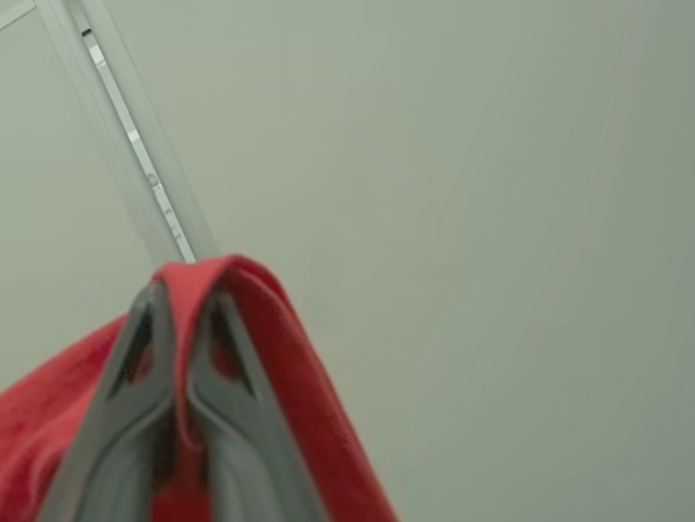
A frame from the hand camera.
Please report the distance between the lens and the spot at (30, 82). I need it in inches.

28.4 inches from the camera.

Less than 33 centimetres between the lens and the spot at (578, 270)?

No

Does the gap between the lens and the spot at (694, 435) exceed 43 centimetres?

Yes

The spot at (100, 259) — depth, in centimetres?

72.3 centimetres or so.

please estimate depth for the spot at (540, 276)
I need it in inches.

Roughly 30.0 inches from the viewpoint.

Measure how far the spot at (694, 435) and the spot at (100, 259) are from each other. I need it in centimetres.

About 64.1 centimetres apart.

